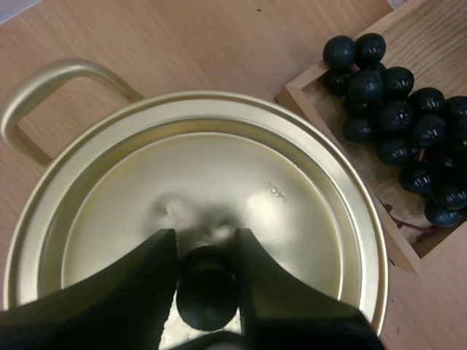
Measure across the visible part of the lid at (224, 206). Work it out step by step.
True span ≈ 15.8 cm
Edges: (32, 194), (377, 217)
Span in pixels = √((377 − 32)² + (217 − 194)²) = 346 px
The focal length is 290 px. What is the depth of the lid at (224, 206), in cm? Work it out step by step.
Distance = focal length × true span ÷ span in pixels = 290 × 15.8 ÷ 346 = 13.2 cm
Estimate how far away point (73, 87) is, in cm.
19.5
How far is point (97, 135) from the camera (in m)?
0.12
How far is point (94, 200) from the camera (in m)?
0.13
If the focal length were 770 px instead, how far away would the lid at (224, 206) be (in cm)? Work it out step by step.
Distance = focal length × true span ÷ span in pixels = 770 × 15.8 ÷ 346 = 35.2 cm
